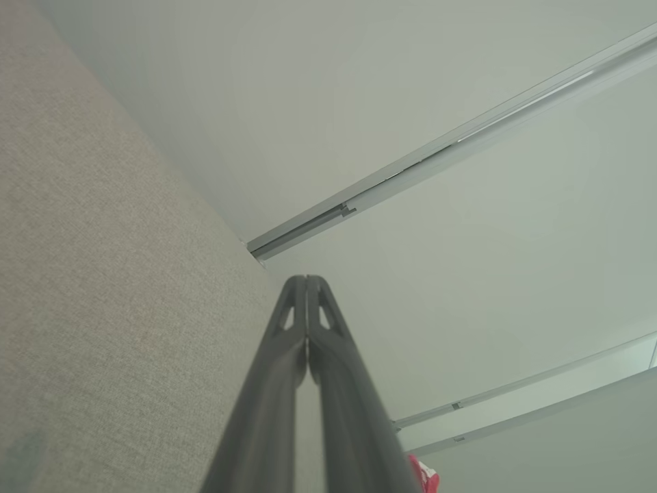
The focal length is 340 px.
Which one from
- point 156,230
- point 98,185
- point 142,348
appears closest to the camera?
point 142,348

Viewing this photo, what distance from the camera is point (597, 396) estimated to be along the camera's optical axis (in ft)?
3.918

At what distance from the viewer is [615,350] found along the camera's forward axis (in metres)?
1.182

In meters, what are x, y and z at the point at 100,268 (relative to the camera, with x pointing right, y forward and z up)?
(-0.150, 0.212, -0.014)

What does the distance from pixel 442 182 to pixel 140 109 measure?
2.089 feet

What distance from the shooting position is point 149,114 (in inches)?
23.95

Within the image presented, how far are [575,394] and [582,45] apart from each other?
124.0 centimetres

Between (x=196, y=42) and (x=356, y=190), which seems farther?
(x=356, y=190)

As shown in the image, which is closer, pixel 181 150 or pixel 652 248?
pixel 181 150

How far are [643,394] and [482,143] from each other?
112.5 centimetres

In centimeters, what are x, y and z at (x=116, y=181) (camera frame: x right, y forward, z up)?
(-17.7, 27.1, 5.4)

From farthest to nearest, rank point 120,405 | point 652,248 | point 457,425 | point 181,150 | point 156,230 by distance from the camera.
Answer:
point 457,425 → point 652,248 → point 181,150 → point 156,230 → point 120,405

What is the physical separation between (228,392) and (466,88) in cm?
68.3

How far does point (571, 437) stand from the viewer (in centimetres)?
112.3

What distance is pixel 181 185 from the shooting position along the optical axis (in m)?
0.386

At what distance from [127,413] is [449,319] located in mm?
987

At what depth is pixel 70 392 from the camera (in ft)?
0.519

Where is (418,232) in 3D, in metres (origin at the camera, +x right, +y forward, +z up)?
(0.223, 0.851, 0.034)

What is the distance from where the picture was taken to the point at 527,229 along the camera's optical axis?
0.874 metres

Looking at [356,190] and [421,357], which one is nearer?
[356,190]

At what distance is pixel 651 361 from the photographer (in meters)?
1.229

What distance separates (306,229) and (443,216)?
33.3cm

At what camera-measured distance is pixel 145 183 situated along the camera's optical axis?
311 millimetres
